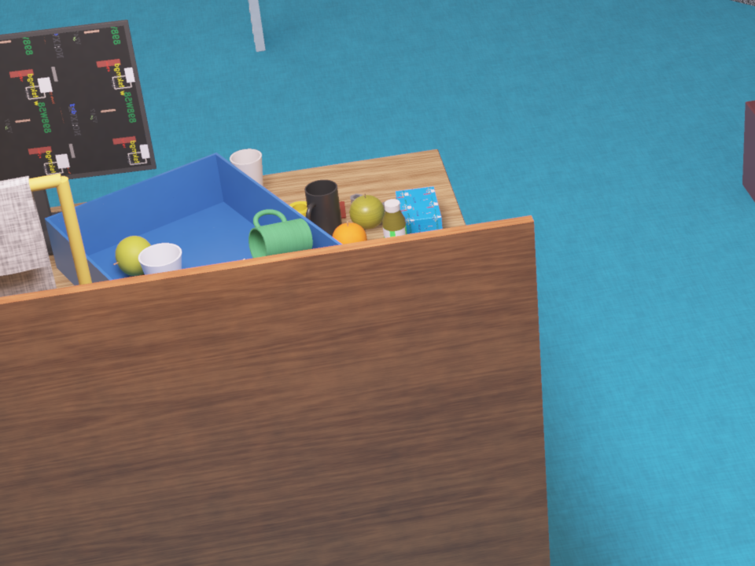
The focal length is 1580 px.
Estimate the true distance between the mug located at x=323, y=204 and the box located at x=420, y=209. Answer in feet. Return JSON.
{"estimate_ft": 0.6}
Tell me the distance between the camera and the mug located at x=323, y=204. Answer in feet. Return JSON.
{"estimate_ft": 10.5}
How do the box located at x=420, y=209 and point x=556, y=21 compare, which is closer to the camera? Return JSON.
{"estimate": "box located at x=420, y=209"}
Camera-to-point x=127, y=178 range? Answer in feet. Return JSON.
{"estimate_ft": 16.0}
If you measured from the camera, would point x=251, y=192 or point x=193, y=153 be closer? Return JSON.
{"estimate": "point x=251, y=192"}
